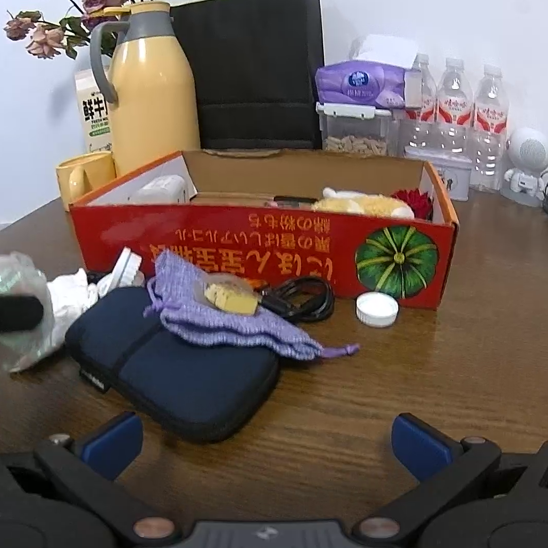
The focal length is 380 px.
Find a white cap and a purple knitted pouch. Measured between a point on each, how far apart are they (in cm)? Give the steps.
White cap: at (376, 309), depth ≈ 26.4 cm
Purple knitted pouch: at (215, 313), depth ≈ 21.1 cm
Offset in the image plane ≈ 10.6 cm
Depth offset = 26.4 - 21.1 = 5.3 cm
Straight-line distance = √(offset in the image plane² + depth offset²) = √(10.6² + 5.3²) = 11.9 cm
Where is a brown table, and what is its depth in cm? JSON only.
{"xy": [499, 365], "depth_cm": 22.4}
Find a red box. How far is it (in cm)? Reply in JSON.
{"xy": [246, 257], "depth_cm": 29.3}
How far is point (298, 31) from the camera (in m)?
0.449
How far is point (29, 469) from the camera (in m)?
0.073
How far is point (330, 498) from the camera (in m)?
0.162
